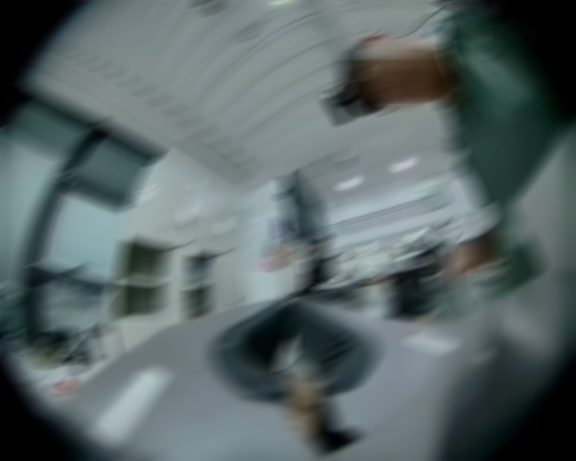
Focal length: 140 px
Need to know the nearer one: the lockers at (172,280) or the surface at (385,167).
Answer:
the lockers at (172,280)
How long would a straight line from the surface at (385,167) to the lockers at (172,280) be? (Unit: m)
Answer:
approximately 7.32 m
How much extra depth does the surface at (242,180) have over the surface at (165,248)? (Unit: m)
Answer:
approximately 1.39 m
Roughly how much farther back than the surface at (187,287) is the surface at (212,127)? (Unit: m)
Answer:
approximately 0.84 m
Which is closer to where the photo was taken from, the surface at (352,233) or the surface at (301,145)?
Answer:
the surface at (301,145)
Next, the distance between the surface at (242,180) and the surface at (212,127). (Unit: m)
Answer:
approximately 0.90 m
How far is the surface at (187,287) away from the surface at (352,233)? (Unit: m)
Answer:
approximately 7.02 m
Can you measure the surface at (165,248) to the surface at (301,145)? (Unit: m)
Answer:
approximately 1.88 m
